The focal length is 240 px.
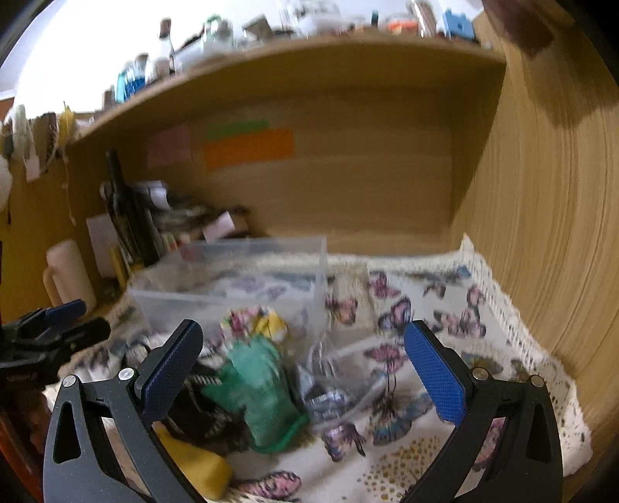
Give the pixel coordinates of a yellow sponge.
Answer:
(198, 464)

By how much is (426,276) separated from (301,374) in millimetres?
263

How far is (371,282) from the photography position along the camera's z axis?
348mm

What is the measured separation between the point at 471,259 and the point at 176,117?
602mm

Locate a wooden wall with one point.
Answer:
[549,217]

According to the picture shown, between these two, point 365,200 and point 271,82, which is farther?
point 365,200

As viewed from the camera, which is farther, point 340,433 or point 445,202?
point 445,202

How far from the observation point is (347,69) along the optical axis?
0.253 meters

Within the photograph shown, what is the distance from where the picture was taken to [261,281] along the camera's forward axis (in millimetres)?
398

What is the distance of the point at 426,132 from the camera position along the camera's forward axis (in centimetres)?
36.4

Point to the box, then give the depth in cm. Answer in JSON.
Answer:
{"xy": [231, 282], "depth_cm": 40.0}

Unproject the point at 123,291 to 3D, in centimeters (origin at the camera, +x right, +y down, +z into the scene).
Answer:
(-39.8, 7.6, 41.1)

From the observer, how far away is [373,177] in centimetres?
42.3

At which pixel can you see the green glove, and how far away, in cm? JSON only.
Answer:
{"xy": [263, 387], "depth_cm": 15.8}

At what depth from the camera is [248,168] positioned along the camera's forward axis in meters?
0.457

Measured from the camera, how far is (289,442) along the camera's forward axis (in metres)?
0.147

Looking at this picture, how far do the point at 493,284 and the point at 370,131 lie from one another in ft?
1.094

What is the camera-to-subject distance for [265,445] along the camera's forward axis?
132mm

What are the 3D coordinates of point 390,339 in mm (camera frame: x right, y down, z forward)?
(100, 96, 254)

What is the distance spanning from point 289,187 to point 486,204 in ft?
1.178

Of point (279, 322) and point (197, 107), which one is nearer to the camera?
point (279, 322)

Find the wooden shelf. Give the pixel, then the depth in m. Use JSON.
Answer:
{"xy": [309, 69], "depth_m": 0.251}
